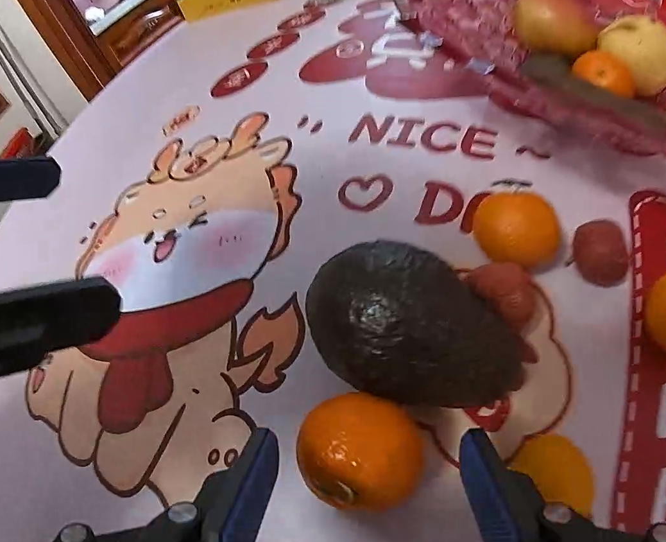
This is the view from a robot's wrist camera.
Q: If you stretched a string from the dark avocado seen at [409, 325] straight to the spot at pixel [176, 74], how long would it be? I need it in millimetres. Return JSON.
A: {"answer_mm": 435}
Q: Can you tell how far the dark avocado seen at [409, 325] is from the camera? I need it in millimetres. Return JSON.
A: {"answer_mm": 121}
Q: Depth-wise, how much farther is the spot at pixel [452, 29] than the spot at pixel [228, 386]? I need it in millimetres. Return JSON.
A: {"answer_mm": 61}
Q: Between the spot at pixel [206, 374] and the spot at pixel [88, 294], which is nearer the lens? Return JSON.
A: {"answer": "spot at pixel [88, 294]"}
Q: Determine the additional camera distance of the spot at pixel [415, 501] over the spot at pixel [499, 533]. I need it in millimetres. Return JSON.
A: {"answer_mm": 62}
